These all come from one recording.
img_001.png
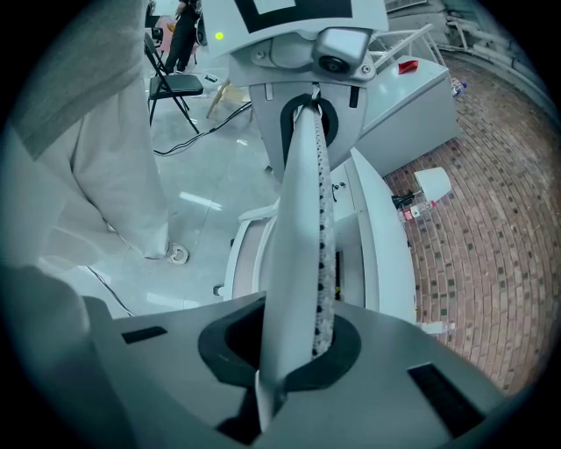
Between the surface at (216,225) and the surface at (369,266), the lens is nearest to the surface at (369,266).
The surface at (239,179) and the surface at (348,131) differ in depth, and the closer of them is the surface at (348,131).
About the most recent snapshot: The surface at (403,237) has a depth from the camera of 609 millimeters.
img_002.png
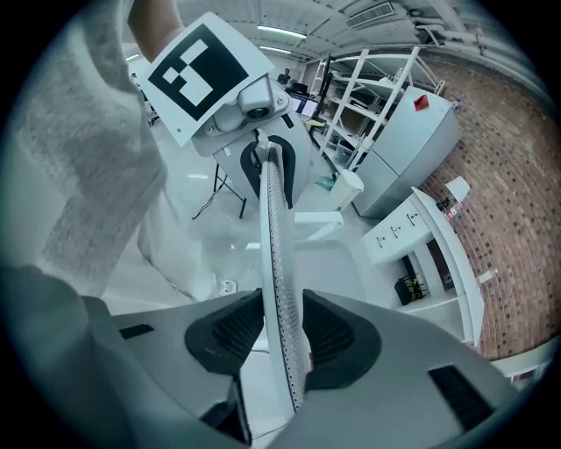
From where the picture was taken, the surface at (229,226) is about 1041 millimeters away.
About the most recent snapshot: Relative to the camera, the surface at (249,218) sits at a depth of 1132 millimeters.
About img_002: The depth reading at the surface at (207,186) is 1211 millimeters.
